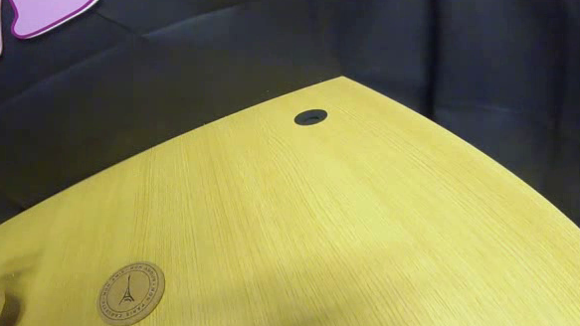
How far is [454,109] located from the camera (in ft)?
2.07

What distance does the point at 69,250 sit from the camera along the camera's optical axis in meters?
0.36

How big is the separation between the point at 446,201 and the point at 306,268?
0.15m

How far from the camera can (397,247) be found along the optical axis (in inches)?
9.97

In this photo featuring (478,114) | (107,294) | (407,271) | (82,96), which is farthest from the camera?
(478,114)

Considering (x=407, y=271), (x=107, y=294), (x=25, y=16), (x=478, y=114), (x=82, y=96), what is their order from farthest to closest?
(x=478, y=114) → (x=82, y=96) → (x=25, y=16) → (x=107, y=294) → (x=407, y=271)

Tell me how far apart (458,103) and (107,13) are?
2.237ft

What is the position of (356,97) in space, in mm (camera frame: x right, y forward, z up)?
(114, 521, 125)

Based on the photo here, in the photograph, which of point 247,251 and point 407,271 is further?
point 247,251

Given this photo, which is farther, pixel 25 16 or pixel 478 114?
pixel 478 114

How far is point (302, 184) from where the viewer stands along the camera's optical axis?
0.36m

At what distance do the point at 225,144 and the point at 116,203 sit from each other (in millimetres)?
201

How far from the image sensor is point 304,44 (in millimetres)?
551

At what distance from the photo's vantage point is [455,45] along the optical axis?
0.56 m

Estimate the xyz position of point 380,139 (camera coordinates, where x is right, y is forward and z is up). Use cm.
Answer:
(11.7, 40.0, 3.6)

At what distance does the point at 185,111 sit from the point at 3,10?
397mm

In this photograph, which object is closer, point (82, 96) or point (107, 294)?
point (107, 294)

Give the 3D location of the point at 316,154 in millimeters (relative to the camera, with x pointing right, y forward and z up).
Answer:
(35, 406, 13)

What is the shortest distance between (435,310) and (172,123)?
52.4 centimetres

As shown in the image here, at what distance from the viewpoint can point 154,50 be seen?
45.5 centimetres

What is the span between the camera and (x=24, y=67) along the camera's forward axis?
0.36 meters

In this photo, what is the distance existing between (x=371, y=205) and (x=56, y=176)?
22.61 inches

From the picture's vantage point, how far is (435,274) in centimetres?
22.0
